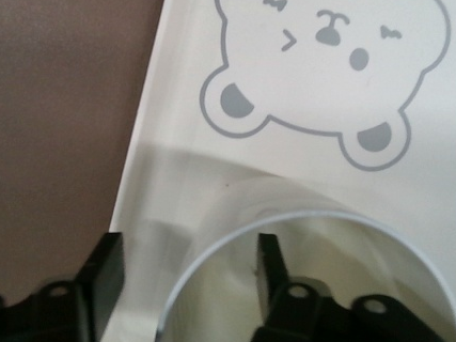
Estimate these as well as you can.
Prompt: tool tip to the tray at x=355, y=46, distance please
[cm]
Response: 11.6 cm

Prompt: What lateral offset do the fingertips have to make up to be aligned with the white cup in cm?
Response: Right 6.0 cm

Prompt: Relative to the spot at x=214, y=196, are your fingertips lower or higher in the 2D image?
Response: Lower

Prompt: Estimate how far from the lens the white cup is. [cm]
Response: 17.4 cm

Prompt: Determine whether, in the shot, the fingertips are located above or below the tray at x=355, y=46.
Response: Below

